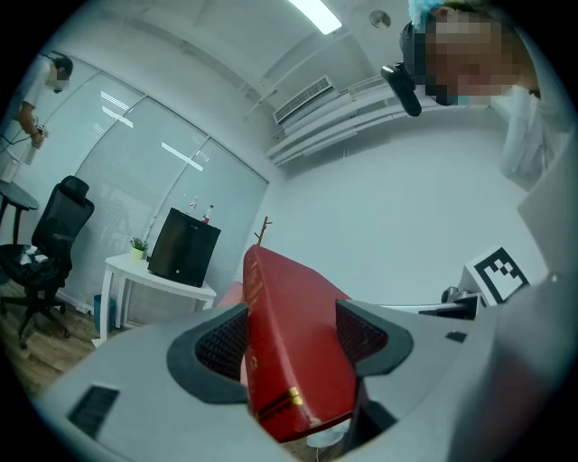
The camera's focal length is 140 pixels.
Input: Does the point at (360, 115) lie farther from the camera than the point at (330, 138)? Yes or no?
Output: No
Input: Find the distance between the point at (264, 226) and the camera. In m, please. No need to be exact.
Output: ~1.7 meters
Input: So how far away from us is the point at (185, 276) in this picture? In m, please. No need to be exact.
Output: ~0.8 meters
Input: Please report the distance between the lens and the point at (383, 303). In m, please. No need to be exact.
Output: ~0.8 meters
